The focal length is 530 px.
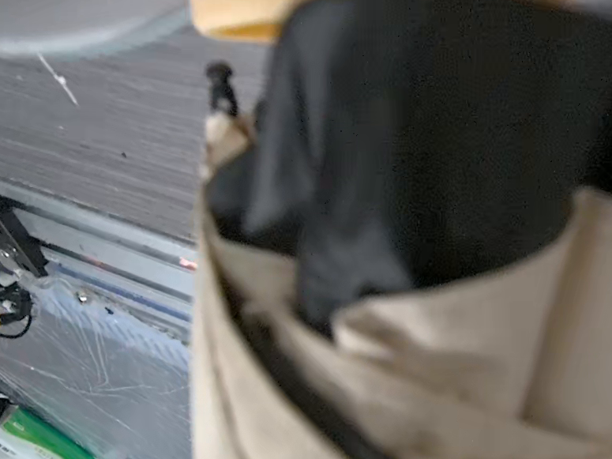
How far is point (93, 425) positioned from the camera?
0.66 m

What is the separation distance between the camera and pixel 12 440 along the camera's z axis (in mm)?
777

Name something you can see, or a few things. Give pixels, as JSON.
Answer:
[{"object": "cream-beige umbrella", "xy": [396, 437]}]

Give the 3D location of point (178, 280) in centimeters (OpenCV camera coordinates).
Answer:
(-6.6, 2.8, 30.5)

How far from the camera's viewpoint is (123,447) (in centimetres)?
67.3

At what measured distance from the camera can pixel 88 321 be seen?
1.386ft

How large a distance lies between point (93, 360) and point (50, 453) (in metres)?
0.39

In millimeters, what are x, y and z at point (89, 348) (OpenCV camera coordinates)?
(-170, 94, 466)

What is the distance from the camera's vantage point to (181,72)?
0.20m

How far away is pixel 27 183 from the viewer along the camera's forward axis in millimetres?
327

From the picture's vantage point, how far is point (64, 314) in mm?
436

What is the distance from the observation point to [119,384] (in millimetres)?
497
